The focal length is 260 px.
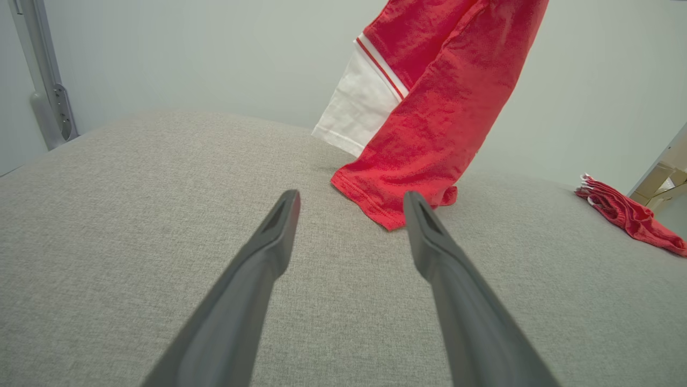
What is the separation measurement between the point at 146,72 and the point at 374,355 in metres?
0.935

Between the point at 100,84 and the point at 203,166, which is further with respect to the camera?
the point at 100,84

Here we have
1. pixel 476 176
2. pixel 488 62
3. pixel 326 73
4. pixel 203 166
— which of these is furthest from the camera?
pixel 326 73

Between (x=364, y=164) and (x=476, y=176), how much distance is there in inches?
10.69

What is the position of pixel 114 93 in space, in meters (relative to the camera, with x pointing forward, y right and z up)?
(0.775, -0.707, 0.280)

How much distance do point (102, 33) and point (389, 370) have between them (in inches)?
40.45

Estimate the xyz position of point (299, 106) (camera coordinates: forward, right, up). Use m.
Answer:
(0.799, -0.133, 0.238)

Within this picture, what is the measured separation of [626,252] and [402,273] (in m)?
0.403

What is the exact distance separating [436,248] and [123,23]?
0.980m

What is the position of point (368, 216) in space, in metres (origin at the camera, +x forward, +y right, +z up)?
(0.300, 0.030, -0.037)

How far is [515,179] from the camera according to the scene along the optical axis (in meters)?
0.520

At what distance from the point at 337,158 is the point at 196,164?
19.4 cm

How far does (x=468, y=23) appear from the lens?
0.249m

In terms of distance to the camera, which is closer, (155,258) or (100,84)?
(155,258)

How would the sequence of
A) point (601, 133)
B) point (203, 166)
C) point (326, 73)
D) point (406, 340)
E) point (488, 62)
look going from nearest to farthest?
point (406, 340) < point (488, 62) < point (203, 166) < point (326, 73) < point (601, 133)

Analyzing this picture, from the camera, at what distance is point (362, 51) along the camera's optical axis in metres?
0.291

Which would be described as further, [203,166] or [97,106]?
[97,106]

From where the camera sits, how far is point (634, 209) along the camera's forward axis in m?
0.443

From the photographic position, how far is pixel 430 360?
19.6 cm

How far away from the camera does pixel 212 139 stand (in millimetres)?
381

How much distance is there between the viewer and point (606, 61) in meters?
0.733

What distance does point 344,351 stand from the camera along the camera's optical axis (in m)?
0.188

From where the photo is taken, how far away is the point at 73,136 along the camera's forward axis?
81.5 centimetres
